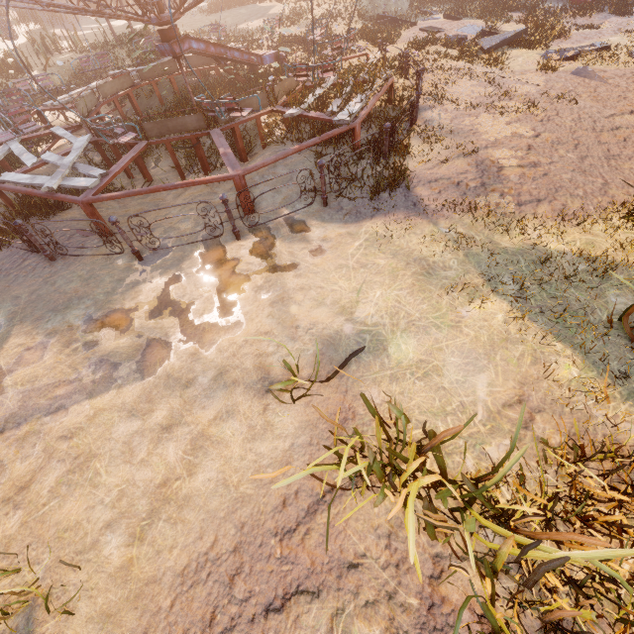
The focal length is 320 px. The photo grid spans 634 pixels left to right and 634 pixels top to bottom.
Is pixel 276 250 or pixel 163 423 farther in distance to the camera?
pixel 276 250

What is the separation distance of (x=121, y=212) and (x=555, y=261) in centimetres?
961

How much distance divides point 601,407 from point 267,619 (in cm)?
396

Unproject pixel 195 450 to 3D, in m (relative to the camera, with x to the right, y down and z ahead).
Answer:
(-1.44, 1.58, 3.76)

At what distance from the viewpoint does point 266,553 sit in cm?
299

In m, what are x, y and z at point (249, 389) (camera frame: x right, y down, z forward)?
(-0.89, 0.96, 4.17)

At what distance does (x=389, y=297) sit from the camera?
4.80 meters

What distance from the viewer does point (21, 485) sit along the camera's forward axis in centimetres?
370

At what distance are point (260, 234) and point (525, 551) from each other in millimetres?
6012

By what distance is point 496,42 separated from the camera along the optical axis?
483 inches

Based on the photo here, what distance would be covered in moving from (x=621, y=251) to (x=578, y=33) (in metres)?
14.5

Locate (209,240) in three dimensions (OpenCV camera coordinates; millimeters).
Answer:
(-2220, -1586, 6547)

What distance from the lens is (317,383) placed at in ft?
13.3

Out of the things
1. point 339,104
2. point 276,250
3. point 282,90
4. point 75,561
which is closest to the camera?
point 75,561

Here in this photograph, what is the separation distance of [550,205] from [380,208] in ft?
10.00

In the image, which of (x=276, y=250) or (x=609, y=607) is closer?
(x=609, y=607)

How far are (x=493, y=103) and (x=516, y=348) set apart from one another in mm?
7984

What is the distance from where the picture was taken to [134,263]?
6.33 m

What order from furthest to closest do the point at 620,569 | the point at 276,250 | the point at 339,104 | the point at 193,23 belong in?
1. the point at 193,23
2. the point at 339,104
3. the point at 276,250
4. the point at 620,569

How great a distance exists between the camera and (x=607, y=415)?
11.2ft

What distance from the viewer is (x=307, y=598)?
2754 millimetres

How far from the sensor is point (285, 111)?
8.20 metres

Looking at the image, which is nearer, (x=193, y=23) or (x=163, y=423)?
(x=163, y=423)
